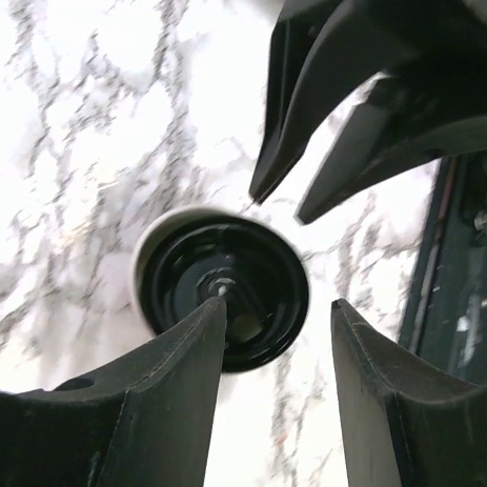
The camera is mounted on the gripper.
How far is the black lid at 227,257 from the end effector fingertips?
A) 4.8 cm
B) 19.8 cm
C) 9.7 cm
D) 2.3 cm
C
